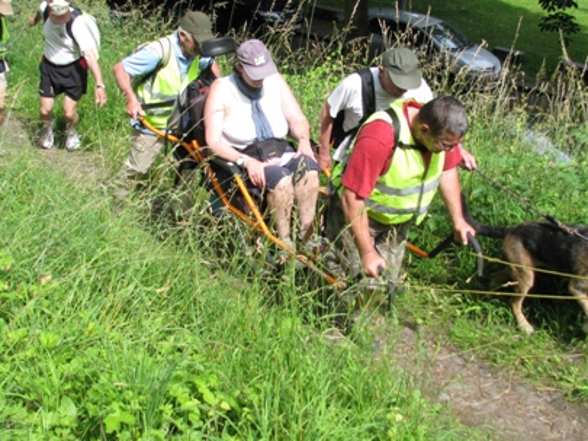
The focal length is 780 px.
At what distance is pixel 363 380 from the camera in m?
3.42

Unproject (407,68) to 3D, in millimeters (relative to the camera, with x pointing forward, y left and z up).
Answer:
(4520, -668, 895)

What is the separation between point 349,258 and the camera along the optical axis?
14.0 ft

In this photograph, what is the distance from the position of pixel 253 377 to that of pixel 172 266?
3.22ft

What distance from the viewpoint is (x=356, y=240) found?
4.01 m

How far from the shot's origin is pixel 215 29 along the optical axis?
15740mm

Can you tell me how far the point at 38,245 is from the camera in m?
4.03

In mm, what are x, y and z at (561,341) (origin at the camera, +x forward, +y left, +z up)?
(4663, -1609, -730)

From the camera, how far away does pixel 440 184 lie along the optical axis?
4.44 metres

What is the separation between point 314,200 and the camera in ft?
15.5

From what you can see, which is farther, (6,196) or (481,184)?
(481,184)

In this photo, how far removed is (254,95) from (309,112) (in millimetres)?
2242

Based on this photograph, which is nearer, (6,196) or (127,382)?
(127,382)

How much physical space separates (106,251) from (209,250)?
1.84ft

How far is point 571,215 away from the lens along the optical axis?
519 centimetres

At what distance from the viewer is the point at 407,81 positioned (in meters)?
4.52

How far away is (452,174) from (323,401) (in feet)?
5.81

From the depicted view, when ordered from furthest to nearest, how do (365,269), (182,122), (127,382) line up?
1. (182,122)
2. (365,269)
3. (127,382)

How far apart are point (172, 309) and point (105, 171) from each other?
2.03m

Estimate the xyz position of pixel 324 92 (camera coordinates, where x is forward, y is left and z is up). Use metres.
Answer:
(7.33, -0.29, 1.22)

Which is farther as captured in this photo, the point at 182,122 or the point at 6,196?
the point at 182,122

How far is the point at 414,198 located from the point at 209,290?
119 centimetres

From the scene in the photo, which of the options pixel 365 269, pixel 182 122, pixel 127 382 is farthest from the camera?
pixel 182 122
